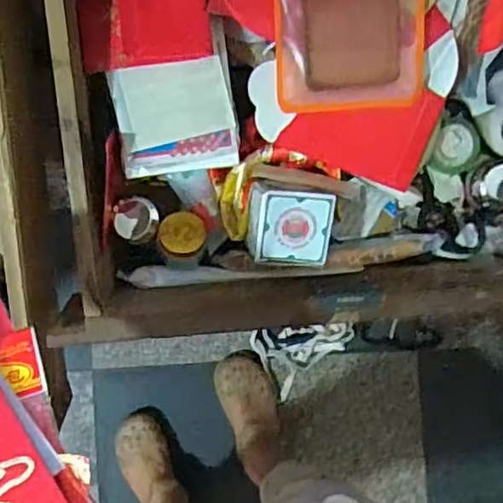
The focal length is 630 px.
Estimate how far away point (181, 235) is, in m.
0.51
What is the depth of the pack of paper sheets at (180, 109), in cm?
48.6
